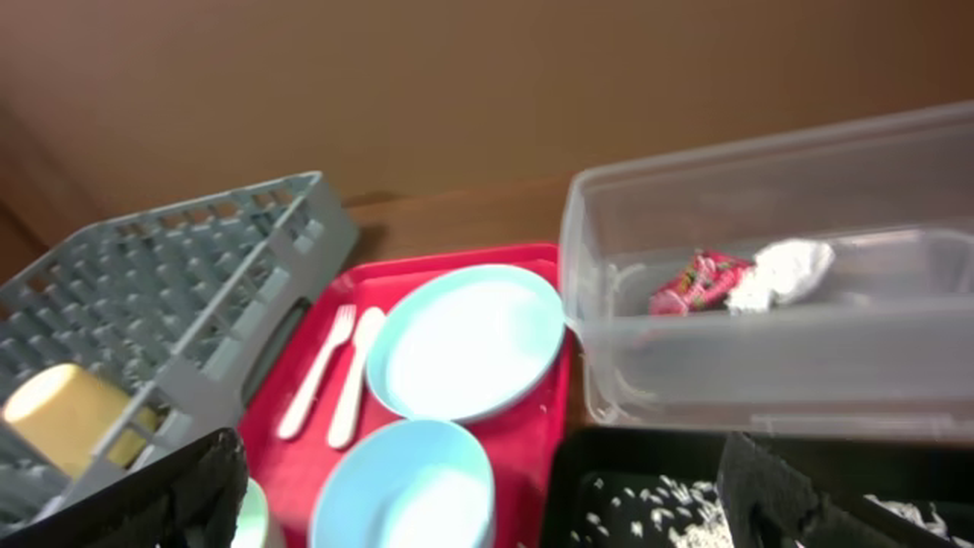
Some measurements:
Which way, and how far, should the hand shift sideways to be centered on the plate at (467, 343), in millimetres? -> Left: 15 millimeters.
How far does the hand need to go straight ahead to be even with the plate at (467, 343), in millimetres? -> 310 millimeters.
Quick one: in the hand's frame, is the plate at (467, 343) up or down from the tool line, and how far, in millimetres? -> Down: 174 millimeters.
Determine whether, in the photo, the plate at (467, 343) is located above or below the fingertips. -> Above.
